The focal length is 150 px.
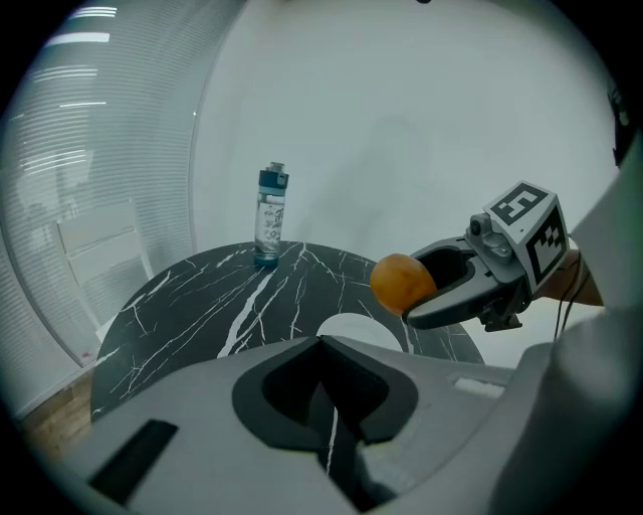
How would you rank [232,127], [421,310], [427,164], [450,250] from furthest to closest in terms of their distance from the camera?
1. [232,127]
2. [427,164]
3. [450,250]
4. [421,310]

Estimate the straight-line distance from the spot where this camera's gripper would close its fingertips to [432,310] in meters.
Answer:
0.091

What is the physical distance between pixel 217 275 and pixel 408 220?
687mm

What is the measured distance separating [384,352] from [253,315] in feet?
0.795

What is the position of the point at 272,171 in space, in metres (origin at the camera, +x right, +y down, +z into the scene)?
(-0.106, -0.192, 0.302)

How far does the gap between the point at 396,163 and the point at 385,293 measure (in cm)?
60.7

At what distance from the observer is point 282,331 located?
0.236m

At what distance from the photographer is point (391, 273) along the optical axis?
0.473ft

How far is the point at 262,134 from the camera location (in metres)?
0.642

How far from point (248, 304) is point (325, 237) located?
521 millimetres

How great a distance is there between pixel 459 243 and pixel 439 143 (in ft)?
1.909

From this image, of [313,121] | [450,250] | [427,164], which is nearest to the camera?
[450,250]

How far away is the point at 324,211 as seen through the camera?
27.21 inches

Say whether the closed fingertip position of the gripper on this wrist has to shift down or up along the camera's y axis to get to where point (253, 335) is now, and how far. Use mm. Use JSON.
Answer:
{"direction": "down", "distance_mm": 70}

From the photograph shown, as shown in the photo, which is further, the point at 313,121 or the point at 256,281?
the point at 313,121

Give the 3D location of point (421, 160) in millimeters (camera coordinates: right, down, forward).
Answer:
(397, -386, 472)

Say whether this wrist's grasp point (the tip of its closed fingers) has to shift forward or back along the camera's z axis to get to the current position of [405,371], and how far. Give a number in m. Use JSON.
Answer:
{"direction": "back", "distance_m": 0.058}

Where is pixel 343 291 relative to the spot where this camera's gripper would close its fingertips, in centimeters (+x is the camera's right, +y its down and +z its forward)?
(4.9, 3.1, 26.7)

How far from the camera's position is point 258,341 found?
0.683 ft

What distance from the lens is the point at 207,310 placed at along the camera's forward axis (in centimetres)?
23.0

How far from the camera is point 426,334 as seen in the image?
28.1cm

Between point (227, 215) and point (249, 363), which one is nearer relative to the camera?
point (249, 363)

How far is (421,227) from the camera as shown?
555 mm

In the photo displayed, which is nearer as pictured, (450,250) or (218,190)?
(450,250)

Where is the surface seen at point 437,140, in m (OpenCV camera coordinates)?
(0.458, -0.463, 0.416)

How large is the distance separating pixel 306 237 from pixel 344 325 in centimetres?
56.0

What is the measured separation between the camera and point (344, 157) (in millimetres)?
581
